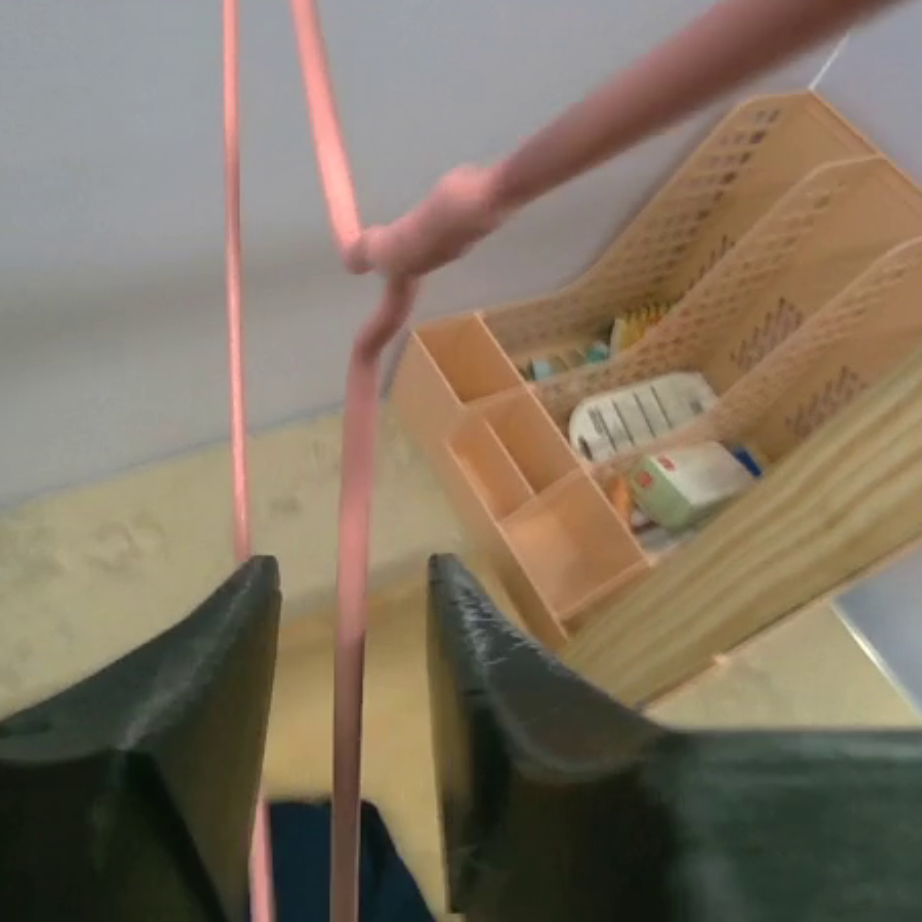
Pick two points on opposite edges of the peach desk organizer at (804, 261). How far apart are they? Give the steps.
Real size ≈ 41.6 cm
Opposite edges: (458, 512), (885, 157)
Apparent size = √((885 - 458)² + (512 - 157)²) = 555 px
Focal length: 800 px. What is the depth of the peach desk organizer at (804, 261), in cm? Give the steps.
Depth = focal length · real size / apparent size = 800 · 41.6 / 555 = 60.0 cm
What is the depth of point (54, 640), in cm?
51.7
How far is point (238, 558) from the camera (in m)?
0.571
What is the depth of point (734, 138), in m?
0.629
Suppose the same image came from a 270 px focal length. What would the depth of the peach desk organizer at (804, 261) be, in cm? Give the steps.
Depth = focal length · real size / apparent size = 270 · 41.6 / 555 = 20.2 cm
